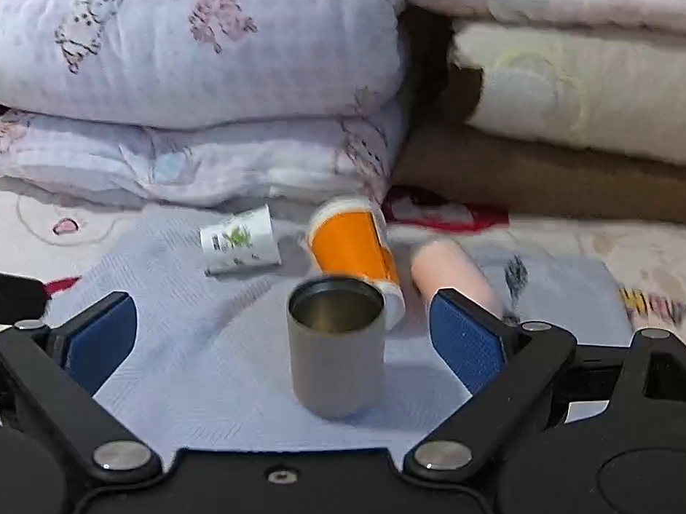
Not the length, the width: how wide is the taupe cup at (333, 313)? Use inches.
2.7 inches
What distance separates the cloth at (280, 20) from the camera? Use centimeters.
58.0 centimeters
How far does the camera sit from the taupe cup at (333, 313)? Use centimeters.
41.6 centimeters
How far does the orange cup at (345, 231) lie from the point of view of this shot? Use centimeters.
54.3 centimeters
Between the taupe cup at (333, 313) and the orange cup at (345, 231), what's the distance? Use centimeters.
14.0 centimeters
